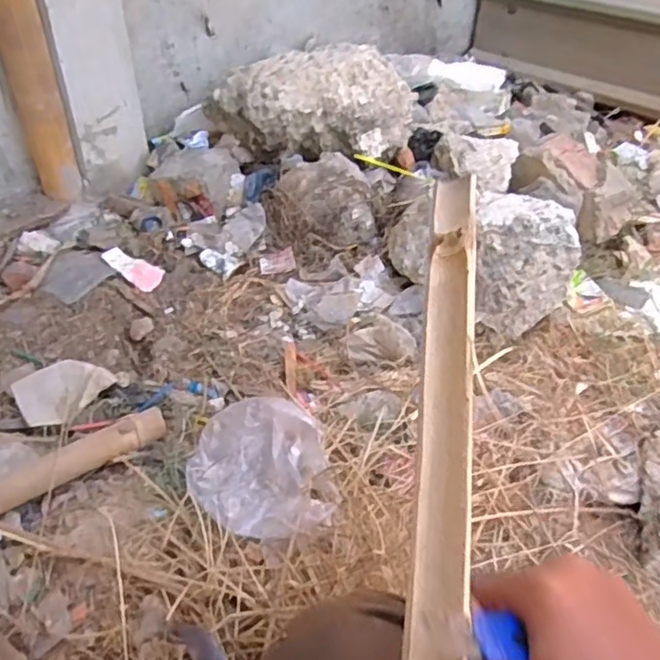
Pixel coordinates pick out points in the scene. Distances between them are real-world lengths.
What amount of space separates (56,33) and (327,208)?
62.8cm

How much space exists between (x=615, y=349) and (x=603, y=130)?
90.6cm

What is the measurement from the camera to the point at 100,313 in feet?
3.840

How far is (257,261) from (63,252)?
0.396 metres

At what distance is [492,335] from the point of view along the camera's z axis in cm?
116.9

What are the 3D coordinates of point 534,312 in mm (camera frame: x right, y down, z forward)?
(383, -33, 1165)

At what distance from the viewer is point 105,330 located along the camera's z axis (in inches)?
45.31

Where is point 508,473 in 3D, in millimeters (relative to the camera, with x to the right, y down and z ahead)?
(266, 215, 928)

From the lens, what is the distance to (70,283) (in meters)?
1.210

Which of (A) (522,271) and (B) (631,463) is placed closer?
(B) (631,463)

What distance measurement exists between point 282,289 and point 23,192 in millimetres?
645

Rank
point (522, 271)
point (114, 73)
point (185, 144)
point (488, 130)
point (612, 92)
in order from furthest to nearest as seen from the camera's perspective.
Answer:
1. point (612, 92)
2. point (488, 130)
3. point (185, 144)
4. point (114, 73)
5. point (522, 271)

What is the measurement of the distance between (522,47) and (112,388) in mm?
1686

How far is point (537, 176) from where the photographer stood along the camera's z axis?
4.532 ft

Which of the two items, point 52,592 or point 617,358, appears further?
point 617,358

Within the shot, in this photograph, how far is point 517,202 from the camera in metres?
1.146

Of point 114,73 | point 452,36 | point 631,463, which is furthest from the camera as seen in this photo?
point 452,36

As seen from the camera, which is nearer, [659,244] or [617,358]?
[617,358]

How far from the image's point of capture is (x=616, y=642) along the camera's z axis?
28.3 centimetres

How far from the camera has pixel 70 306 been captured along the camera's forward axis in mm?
1174

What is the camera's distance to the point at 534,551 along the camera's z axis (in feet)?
2.840

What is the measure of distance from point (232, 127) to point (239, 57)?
27.6 centimetres

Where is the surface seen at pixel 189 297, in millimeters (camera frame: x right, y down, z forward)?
(-275, -63, 1212)
